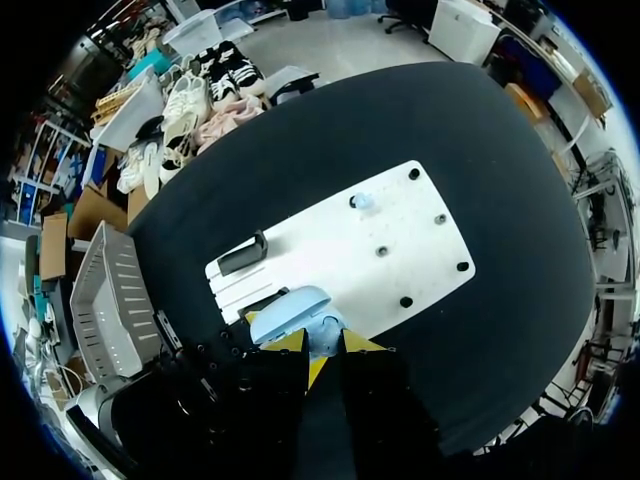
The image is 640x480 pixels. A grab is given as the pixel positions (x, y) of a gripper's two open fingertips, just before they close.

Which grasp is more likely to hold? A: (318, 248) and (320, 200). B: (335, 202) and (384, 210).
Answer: B

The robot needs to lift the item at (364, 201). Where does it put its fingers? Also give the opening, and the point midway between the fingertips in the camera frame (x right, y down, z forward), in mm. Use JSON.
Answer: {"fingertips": [[343, 204], [376, 211]], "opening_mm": 36, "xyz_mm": [37, -46, 218]}

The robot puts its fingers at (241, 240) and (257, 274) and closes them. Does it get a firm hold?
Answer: Yes

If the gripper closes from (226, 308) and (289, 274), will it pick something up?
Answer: No

